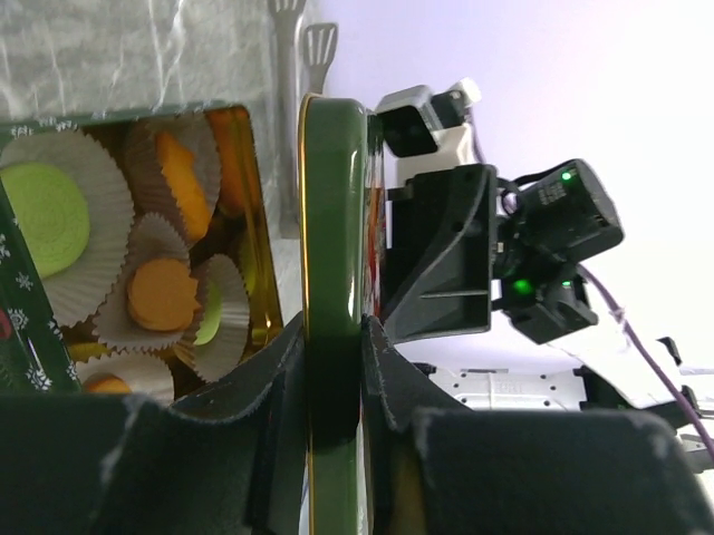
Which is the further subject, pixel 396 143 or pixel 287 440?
pixel 396 143

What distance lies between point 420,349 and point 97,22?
32.63 inches

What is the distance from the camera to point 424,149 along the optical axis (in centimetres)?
31.2

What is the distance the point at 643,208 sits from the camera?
2.288ft

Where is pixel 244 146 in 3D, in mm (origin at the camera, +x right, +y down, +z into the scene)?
(-70, -78, 276)

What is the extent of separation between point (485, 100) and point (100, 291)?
620mm

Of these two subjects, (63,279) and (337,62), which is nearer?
(63,279)

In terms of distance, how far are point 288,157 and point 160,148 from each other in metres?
0.259

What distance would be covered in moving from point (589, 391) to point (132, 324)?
20.38 inches

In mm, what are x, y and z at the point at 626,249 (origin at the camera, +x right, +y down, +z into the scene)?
(458, -36, 732)

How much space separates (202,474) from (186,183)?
0.235 metres

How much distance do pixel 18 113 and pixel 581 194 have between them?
31.3cm

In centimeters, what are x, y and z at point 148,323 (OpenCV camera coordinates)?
(-11.0, 2.8, 23.1)

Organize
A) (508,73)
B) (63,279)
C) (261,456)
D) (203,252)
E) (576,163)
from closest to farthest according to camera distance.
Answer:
(261,456)
(63,279)
(203,252)
(576,163)
(508,73)

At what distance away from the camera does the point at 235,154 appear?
277 millimetres

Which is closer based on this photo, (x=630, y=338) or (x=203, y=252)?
(x=203, y=252)

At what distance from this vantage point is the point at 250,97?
1.265 ft

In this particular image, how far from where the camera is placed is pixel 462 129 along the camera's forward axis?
302 millimetres

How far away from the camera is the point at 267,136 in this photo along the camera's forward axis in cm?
42.1

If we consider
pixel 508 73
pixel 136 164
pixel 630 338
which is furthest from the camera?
pixel 508 73

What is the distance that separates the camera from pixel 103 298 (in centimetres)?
20.9

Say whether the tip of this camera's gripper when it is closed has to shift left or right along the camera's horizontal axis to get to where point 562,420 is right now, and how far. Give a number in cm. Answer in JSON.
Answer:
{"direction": "right", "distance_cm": 2.1}

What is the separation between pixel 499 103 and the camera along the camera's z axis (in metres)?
0.660

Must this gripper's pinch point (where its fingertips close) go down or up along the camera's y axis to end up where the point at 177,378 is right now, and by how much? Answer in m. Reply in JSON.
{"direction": "down", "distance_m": 0.044}

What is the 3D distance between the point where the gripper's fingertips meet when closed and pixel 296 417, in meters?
0.062

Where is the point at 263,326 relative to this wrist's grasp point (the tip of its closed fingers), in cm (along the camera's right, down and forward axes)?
(-5.7, 2.1, 15.3)

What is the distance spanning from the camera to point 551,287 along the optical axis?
1.161ft
